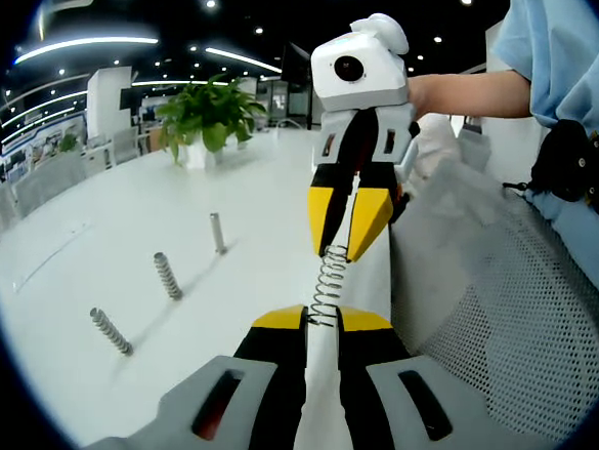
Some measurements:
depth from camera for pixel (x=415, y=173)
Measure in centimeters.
89.9 centimeters
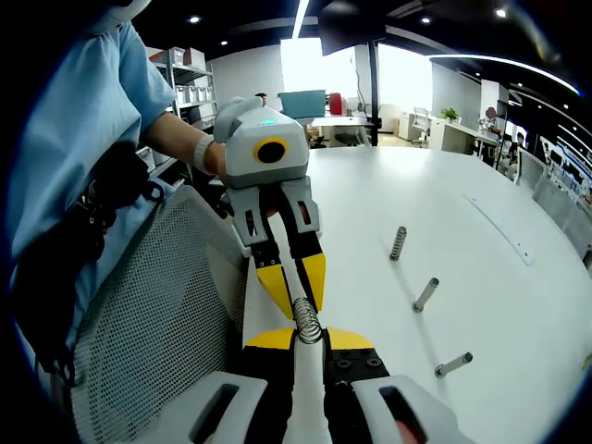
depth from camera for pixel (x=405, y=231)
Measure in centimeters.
24.8 centimeters
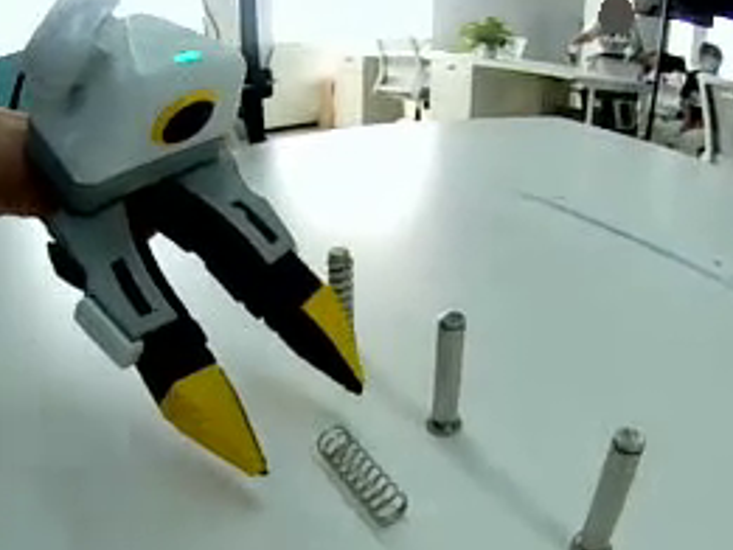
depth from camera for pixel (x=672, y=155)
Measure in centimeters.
100.9 centimeters
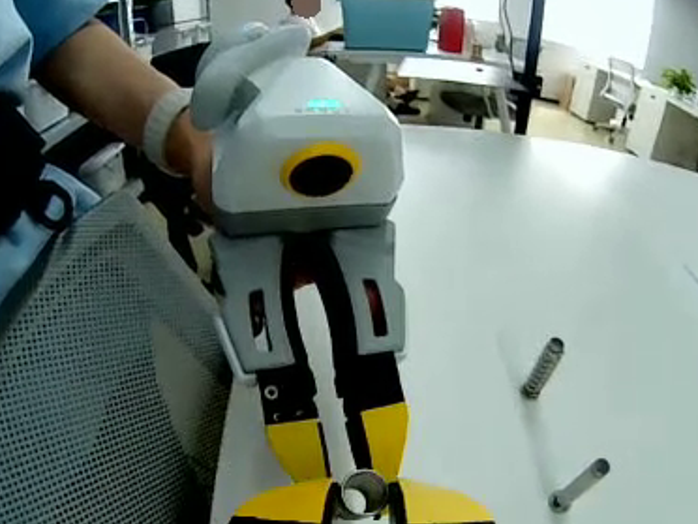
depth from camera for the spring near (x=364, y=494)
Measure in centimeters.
10.7 centimeters
